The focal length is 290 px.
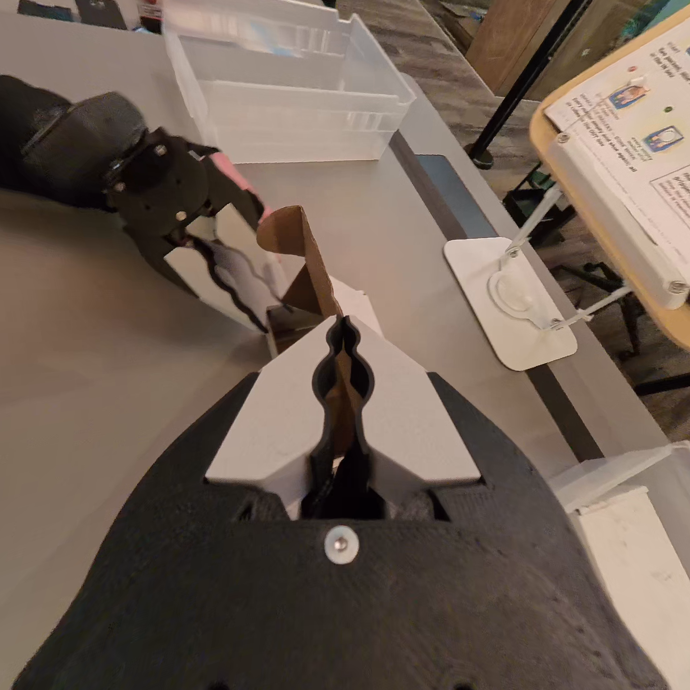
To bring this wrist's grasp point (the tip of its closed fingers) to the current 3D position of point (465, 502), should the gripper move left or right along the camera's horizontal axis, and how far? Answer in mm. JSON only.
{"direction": "right", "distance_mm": 24}

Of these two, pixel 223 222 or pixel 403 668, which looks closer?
pixel 403 668

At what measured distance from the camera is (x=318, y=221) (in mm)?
406

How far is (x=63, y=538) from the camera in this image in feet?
0.689

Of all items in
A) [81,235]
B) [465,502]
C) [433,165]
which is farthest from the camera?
[433,165]

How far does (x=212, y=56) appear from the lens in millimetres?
437

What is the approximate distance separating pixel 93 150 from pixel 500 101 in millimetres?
3595

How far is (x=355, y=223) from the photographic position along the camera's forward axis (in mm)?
426

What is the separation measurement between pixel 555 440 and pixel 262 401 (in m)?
0.423

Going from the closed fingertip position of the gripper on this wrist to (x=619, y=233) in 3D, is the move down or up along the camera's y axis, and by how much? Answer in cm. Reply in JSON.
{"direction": "up", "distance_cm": 9.4}

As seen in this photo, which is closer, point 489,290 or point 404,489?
point 404,489

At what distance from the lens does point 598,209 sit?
296mm

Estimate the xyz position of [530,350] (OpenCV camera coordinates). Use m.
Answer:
(0.267, 0.009, 0.417)

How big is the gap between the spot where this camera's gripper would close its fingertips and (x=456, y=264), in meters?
0.358

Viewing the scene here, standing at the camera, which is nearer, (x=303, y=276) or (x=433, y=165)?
(x=303, y=276)

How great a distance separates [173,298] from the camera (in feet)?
0.996

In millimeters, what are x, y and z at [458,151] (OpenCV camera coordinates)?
(231, -394, 591)

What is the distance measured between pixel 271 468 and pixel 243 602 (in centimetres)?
2.5

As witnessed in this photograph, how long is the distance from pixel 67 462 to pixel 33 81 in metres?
0.475

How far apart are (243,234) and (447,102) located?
2.967 meters

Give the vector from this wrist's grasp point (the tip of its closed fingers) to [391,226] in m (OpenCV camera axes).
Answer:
(0.071, -0.168, 0.293)

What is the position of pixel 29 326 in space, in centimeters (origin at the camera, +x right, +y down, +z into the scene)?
(-28.0, -1.6, 25.7)

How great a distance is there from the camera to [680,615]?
0.263 meters

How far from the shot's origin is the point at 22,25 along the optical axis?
39.4 cm

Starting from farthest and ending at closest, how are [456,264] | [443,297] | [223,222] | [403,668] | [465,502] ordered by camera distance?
[456,264]
[443,297]
[223,222]
[465,502]
[403,668]

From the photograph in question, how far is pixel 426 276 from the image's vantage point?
42.4cm

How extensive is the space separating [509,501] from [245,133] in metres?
0.464
